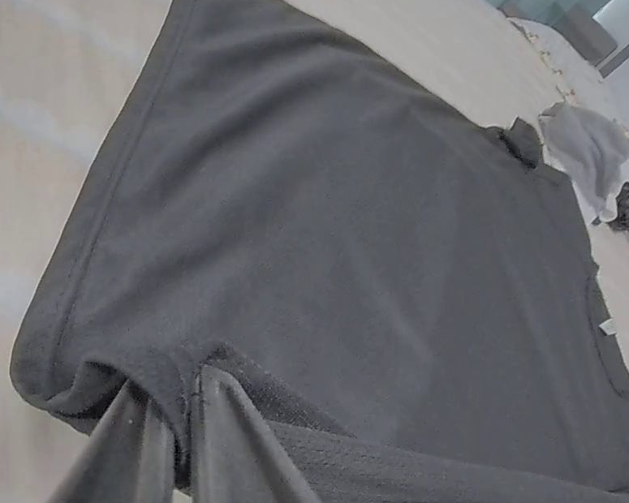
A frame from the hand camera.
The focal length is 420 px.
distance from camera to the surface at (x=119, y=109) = 18.8 cm
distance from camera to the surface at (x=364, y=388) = 20.7 cm
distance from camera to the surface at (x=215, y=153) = 20.6 cm
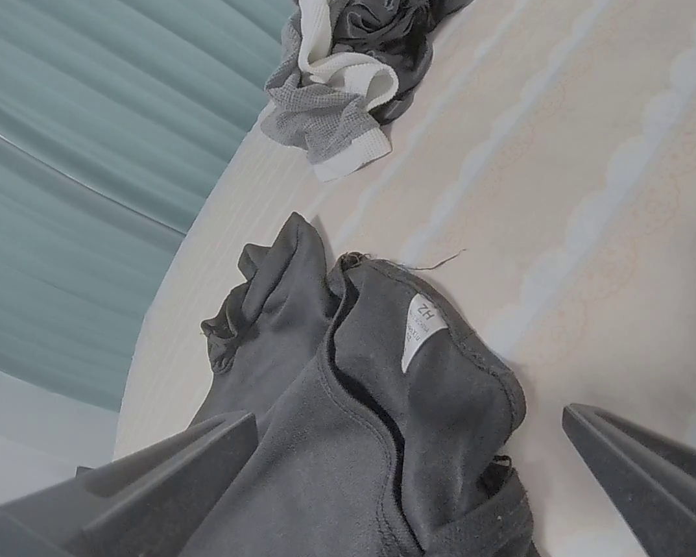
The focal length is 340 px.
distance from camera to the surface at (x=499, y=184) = 15.0 cm
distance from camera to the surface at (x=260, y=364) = 26.8 cm
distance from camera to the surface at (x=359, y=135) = 25.6 cm
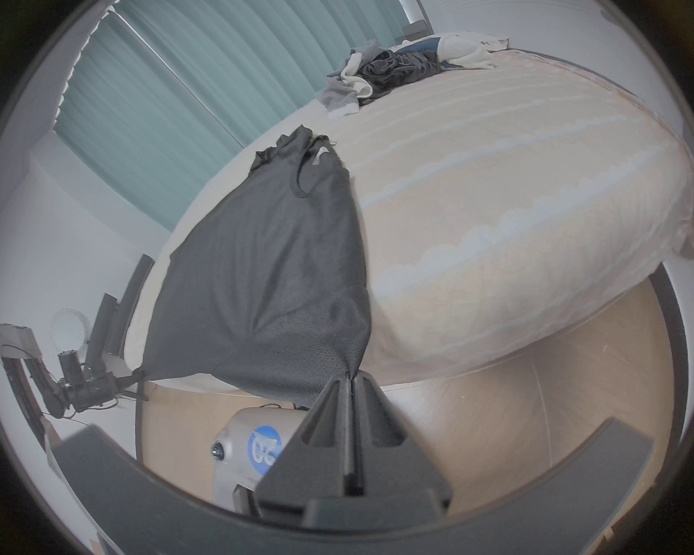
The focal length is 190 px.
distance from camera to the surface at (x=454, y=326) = 10.8 cm
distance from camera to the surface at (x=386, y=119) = 23.7 cm
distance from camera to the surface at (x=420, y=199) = 12.6 cm
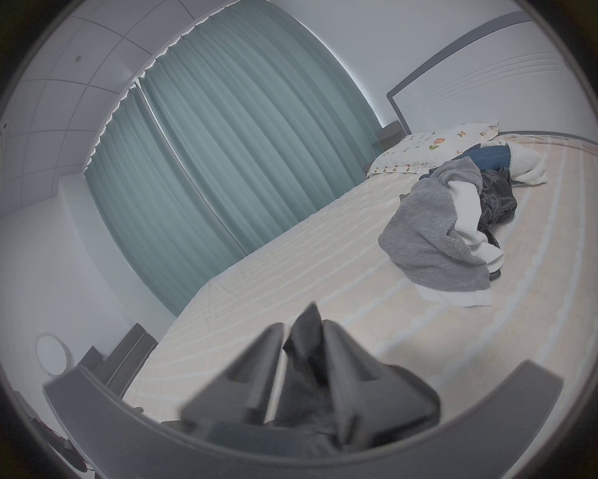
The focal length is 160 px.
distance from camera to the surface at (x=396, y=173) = 72.7 cm
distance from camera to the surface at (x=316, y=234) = 71.5 cm
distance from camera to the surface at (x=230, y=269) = 116.0 cm
